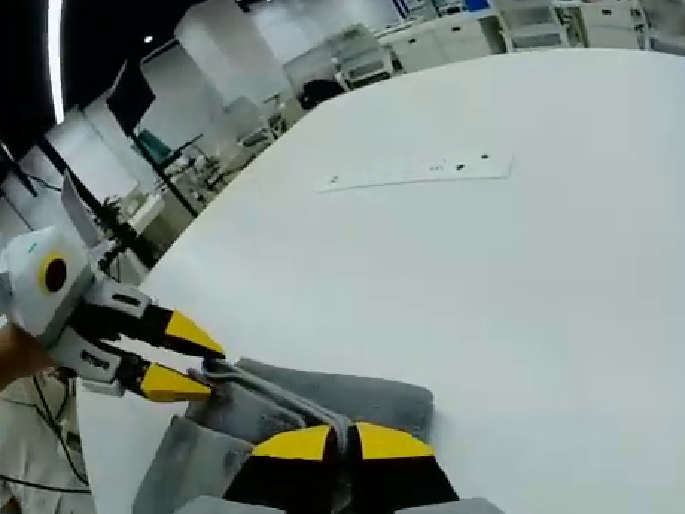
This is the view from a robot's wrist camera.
**the depth at the spot at (x=273, y=69)?**
approximately 382.8 centimetres

**the depth at the towel at (x=332, y=392)?**
approximately 19.6 centimetres

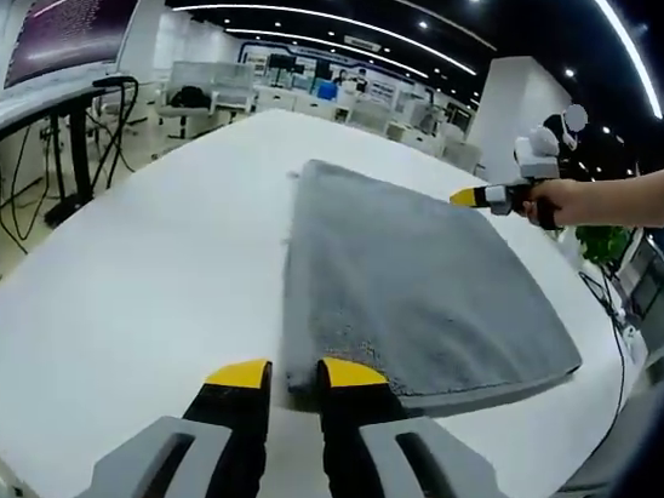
**the depth at the grey towel at (x=423, y=290)?**
approximately 21.2 centimetres

**the depth at the spot at (x=457, y=286)?**
approximately 23.4 centimetres

